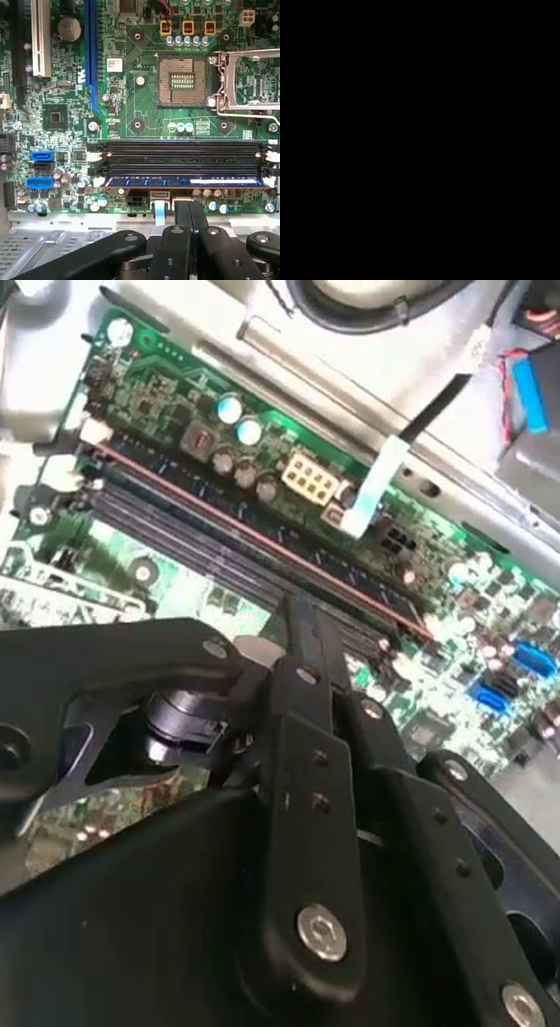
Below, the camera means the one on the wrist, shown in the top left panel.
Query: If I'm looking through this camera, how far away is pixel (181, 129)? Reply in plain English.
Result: Along the camera's viewing axis, pixel (181, 129) is 0.244 metres out.
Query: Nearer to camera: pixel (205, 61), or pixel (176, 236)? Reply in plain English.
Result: Depth-wise, of pixel (205, 61) and pixel (176, 236), the nearer is pixel (176, 236).
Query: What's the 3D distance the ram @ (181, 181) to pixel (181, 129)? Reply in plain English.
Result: Pixel (181, 129) lies at a distance from the ram @ (181, 181) of about 0.043 metres.
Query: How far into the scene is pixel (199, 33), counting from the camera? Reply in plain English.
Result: Pixel (199, 33) is at a depth of 0.238 metres.
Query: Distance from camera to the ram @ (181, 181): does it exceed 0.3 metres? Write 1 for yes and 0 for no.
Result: 0
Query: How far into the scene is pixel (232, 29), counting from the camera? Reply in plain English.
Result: Pixel (232, 29) lies at roughly 0.235 metres from the camera.
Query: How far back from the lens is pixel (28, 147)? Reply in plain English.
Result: Looking through the camera, pixel (28, 147) is about 0.267 metres away.
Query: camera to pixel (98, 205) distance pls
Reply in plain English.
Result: The distance from the camera to pixel (98, 205) is 0.267 metres.
